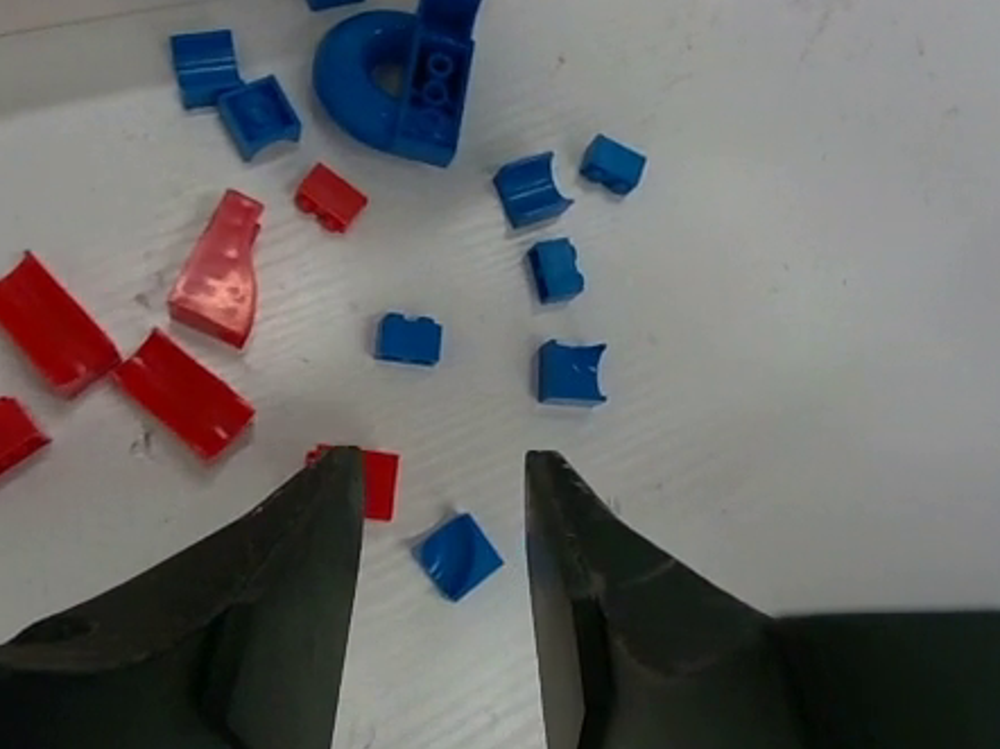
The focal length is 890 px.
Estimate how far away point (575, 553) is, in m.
0.098
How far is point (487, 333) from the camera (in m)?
0.239
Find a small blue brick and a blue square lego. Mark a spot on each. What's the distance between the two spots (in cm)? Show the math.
Small blue brick: at (455, 553), depth ≈ 22.0 cm
Blue square lego: at (261, 116), depth ≈ 22.7 cm
Gap across the image ≈ 12.1 cm
Depth gap = 22.7 − 22.0 = 0.7 cm
Distance = √(gap across the image² + depth gap²) = √(12.1² + 0.7²) = 12.1 cm
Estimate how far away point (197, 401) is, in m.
0.204
